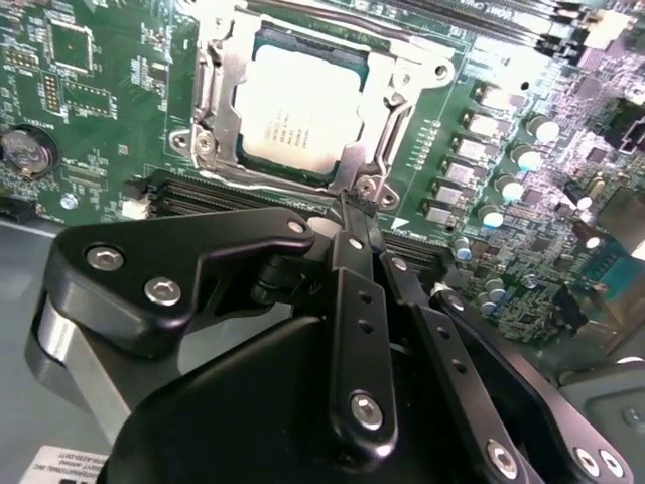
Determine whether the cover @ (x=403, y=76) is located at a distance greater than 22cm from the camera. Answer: no
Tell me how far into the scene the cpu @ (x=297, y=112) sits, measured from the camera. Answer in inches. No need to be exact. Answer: About 6in.
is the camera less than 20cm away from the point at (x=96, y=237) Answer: yes
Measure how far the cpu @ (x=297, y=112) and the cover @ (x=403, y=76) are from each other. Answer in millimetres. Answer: roughly 41mm
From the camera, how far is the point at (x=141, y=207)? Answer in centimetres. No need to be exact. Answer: Close to 17cm.
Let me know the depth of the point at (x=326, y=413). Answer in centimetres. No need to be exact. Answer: 6cm from the camera.
